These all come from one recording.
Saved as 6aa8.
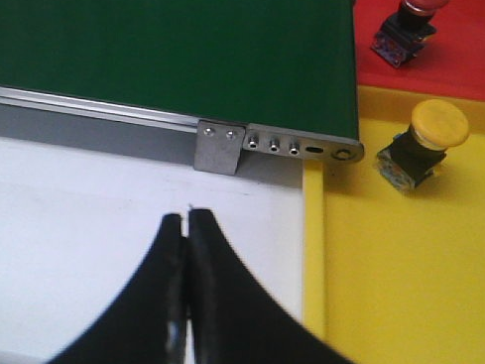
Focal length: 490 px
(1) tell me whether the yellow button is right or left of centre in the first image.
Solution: right
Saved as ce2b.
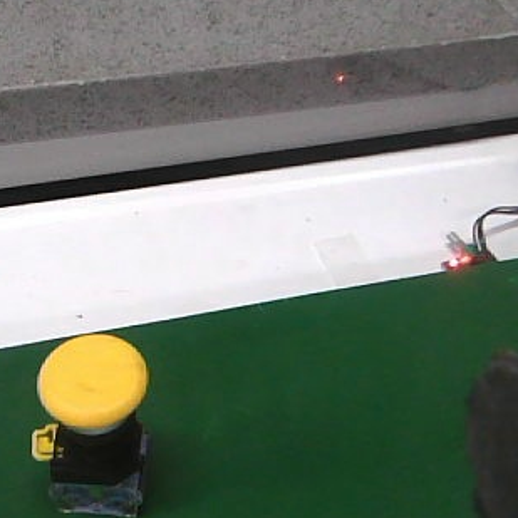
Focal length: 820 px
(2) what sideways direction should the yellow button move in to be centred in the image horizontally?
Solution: right
